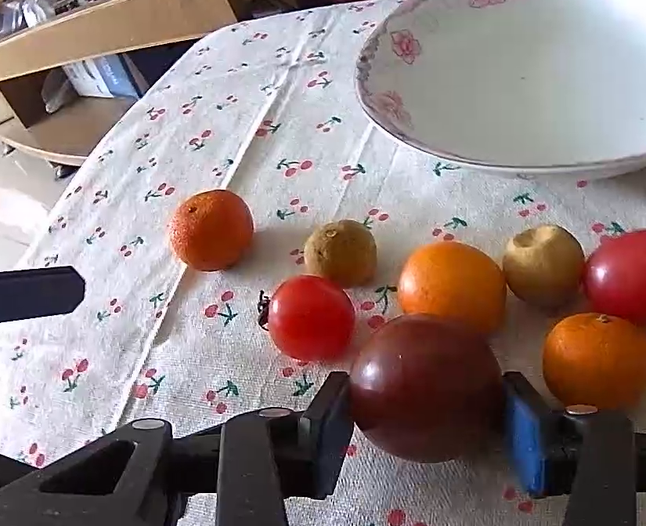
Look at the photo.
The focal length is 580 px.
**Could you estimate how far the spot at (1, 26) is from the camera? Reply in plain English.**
From the viewpoint of this photo, the spot at (1, 26) is 0.698 m away.

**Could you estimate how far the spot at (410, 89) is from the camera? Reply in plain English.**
From the viewpoint of this photo, the spot at (410, 89) is 0.256 m away.

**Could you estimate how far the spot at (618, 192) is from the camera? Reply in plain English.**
From the viewpoint of this photo, the spot at (618, 192) is 0.195 m away.

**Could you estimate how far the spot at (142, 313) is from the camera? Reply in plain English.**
From the viewpoint of this photo, the spot at (142, 313) is 0.244 m away.

